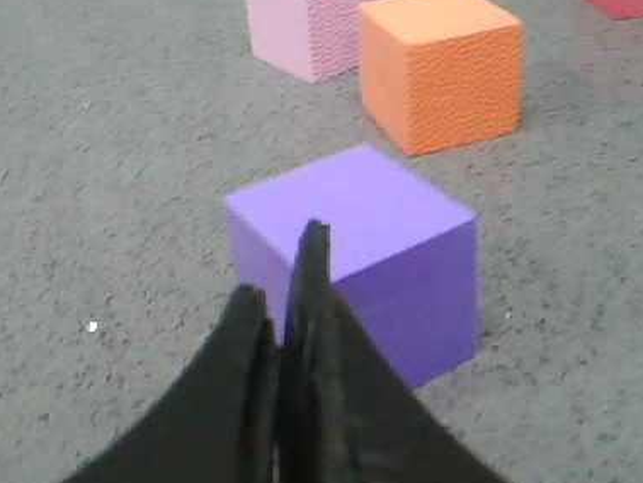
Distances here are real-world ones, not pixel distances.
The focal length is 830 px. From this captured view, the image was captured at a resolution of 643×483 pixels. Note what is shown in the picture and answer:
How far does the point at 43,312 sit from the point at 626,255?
22.9 centimetres

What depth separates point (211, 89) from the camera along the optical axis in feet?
1.587

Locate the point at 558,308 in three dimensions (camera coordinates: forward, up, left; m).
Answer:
(0.312, -0.024, -0.086)

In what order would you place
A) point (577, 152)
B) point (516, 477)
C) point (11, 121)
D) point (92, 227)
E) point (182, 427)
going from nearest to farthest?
1. point (182, 427)
2. point (516, 477)
3. point (92, 227)
4. point (577, 152)
5. point (11, 121)

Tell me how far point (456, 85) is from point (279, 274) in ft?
0.571

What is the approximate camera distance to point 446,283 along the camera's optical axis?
0.267 m

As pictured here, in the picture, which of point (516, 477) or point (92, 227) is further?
point (92, 227)

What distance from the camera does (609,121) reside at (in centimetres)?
42.1

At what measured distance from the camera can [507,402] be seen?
0.277 metres

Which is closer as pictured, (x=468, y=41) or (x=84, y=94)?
(x=468, y=41)

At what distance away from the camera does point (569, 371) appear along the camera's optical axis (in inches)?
11.27

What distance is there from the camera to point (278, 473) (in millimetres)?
112

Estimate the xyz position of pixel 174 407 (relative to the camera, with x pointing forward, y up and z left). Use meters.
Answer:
(0.087, -0.017, 0.015)

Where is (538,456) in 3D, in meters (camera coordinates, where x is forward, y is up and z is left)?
(0.260, -0.063, -0.064)

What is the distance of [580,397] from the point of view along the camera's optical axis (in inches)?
10.91

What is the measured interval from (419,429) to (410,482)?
0.011 meters

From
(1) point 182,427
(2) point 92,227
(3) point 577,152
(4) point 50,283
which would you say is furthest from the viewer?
(3) point 577,152

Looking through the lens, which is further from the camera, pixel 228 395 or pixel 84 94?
pixel 84 94

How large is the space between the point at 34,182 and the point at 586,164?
0.265 metres

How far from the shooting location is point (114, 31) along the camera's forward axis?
0.572 m

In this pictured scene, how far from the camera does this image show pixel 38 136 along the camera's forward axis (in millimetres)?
448

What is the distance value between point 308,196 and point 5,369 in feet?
0.419

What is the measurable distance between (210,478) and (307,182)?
21.3 cm
